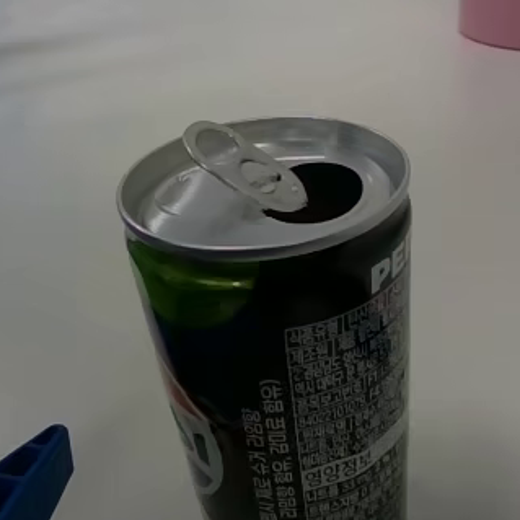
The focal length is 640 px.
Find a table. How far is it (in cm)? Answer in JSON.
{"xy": [116, 72], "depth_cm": 53.5}
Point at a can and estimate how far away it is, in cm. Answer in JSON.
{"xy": [266, 356], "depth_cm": 10.4}
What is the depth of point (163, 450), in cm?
19.5
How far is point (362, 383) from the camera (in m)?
0.115
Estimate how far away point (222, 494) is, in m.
0.131
